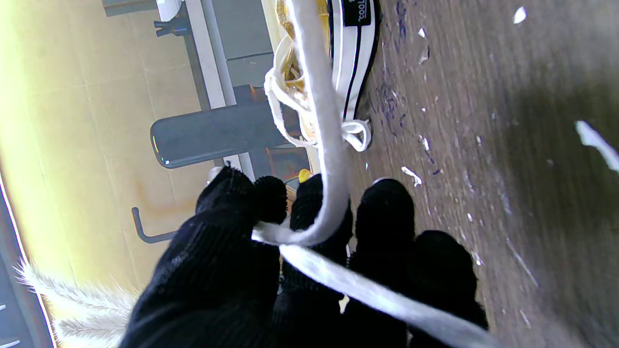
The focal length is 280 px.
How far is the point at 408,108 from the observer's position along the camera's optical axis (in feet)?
0.565

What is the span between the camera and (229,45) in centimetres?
47.7

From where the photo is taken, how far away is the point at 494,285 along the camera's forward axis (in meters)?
0.129

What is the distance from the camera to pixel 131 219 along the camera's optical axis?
416 mm

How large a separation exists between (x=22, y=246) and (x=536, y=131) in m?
0.593

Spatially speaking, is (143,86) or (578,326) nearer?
(578,326)

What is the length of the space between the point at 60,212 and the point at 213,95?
29.4 centimetres

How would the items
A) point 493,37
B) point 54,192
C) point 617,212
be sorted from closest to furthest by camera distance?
point 617,212 → point 493,37 → point 54,192

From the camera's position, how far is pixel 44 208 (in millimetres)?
394

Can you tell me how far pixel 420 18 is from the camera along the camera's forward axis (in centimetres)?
14.2

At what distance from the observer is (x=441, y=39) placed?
0.427ft

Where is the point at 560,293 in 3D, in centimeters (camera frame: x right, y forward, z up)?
(9.0, 9.7, -4.3)

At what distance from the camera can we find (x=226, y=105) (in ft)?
1.505

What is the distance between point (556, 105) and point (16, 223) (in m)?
0.601

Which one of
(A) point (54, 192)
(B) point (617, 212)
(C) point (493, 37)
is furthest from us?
(A) point (54, 192)

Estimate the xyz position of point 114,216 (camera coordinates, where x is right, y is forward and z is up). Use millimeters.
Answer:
(-301, 412, -66)

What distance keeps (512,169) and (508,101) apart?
2.6cm

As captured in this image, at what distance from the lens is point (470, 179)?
13.0cm

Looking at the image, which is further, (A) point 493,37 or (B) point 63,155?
(B) point 63,155

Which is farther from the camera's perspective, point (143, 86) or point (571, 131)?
point (143, 86)

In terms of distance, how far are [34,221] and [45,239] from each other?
0.031 metres

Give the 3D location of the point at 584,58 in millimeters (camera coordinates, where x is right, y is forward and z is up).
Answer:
(76, 78, 32)

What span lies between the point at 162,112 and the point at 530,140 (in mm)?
482
